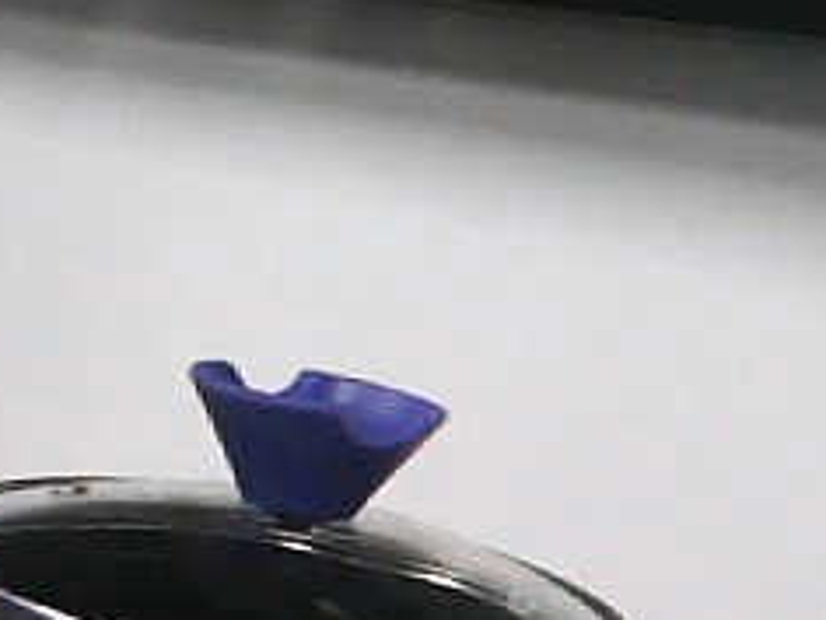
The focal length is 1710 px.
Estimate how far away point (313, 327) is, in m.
0.747
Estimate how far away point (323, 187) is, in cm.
74.0
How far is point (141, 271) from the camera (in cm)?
80.9
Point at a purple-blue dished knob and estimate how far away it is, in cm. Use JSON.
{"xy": [320, 443], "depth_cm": 39.0}
